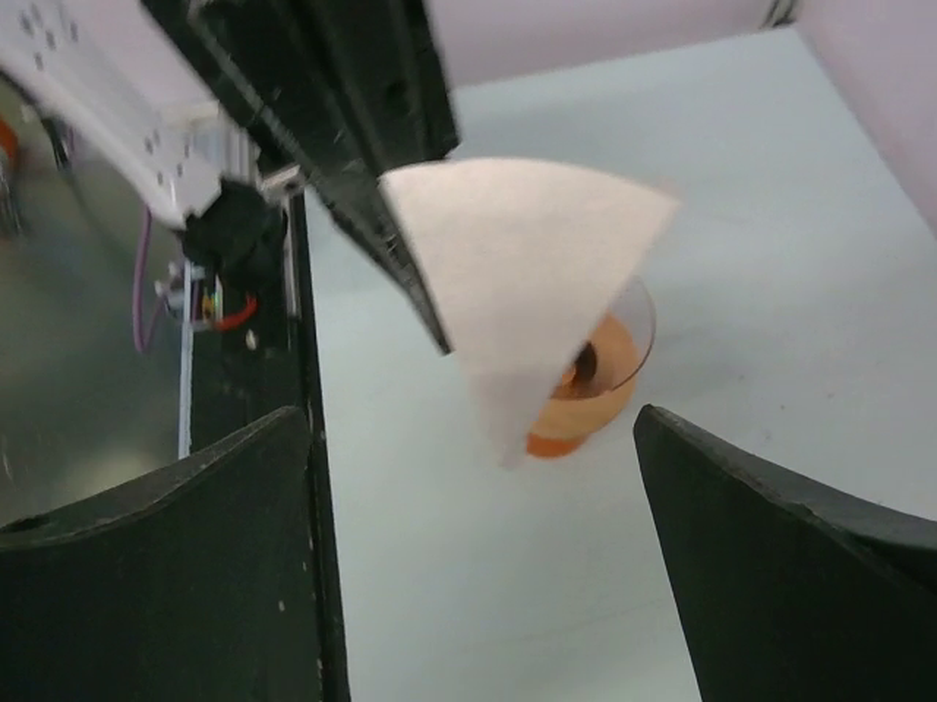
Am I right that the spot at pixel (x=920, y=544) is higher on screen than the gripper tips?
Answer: No.
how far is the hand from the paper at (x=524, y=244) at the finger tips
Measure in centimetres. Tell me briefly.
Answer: 5.7 centimetres, roughly.
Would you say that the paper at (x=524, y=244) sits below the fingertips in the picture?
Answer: No.
